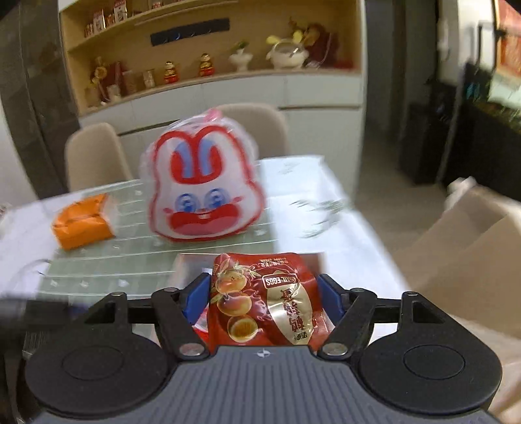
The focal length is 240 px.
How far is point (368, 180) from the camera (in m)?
1.969
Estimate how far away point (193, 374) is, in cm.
4.6
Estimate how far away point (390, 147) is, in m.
2.444
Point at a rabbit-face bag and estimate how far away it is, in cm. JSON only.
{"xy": [205, 186], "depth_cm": 37.0}
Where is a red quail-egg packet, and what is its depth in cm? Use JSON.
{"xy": [264, 303], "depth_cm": 11.3}
